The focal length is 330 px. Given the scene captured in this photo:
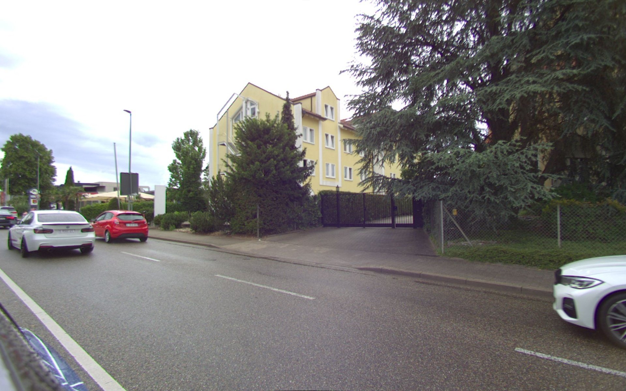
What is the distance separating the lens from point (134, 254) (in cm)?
1079

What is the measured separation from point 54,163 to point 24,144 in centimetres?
660

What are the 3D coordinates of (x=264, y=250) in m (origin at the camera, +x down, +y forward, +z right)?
(2.06, 12.36, -1.67)

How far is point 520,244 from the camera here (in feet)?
31.0

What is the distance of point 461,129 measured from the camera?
9571 millimetres

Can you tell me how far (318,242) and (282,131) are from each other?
5.96 meters

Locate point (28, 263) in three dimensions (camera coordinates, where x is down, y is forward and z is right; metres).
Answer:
(1.82, 8.84, -7.59)

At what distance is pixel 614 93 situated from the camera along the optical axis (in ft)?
28.2

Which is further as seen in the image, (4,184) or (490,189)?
(4,184)

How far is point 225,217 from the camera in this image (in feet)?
53.2

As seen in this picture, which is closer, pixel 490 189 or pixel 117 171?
pixel 490 189

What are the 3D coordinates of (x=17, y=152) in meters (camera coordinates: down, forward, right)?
(-8.90, 71.87, -64.24)

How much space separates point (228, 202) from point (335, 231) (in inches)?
220

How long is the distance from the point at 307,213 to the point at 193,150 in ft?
99.0

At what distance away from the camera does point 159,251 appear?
12.1m

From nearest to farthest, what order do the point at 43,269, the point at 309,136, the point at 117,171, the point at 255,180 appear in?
the point at 43,269
the point at 255,180
the point at 117,171
the point at 309,136

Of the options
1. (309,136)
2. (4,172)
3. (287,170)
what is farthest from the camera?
(4,172)

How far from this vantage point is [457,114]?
9.98 meters

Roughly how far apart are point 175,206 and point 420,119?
36.8 metres

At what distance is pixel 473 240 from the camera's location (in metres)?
10.5

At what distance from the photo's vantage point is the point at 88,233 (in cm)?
954

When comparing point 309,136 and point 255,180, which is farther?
point 309,136

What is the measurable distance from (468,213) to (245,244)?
8863 mm
